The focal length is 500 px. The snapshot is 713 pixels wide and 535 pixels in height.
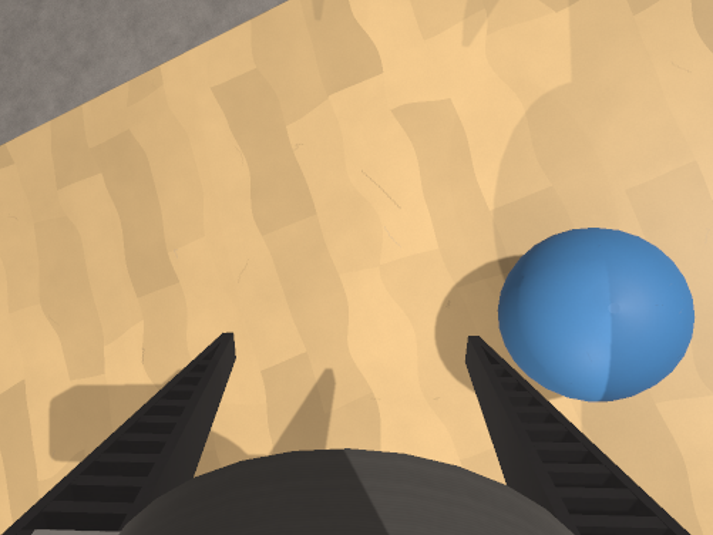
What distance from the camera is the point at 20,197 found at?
303 millimetres

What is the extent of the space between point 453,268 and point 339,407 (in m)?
0.089

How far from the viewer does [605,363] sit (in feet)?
0.553

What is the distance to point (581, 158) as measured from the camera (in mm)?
240

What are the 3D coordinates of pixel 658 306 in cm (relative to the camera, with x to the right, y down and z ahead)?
(9.7, 1.3, 16.6)

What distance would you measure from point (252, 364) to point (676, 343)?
184 mm

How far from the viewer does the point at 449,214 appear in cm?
24.8

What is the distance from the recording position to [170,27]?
1.441 meters

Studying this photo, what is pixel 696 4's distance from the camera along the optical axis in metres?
0.240

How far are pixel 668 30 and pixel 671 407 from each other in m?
0.170

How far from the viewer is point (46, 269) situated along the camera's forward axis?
291 millimetres

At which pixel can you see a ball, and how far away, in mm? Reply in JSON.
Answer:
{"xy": [595, 315], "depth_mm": 167}

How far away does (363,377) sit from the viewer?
9.63 inches

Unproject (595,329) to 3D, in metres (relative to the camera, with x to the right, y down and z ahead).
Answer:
(0.078, 0.021, 0.167)
